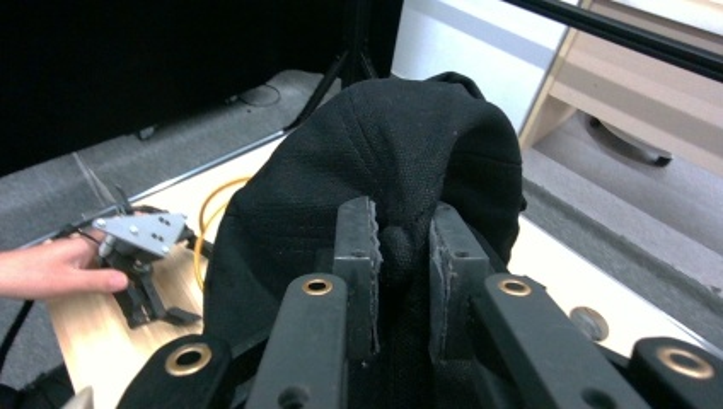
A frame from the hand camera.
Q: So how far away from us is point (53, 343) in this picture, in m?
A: 1.04 m
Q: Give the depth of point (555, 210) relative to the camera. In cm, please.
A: 144 cm
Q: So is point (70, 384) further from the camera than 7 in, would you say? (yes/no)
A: yes
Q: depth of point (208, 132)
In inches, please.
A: 64 in
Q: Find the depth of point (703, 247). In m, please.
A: 1.35 m
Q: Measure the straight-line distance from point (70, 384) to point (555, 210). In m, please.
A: 1.50 m
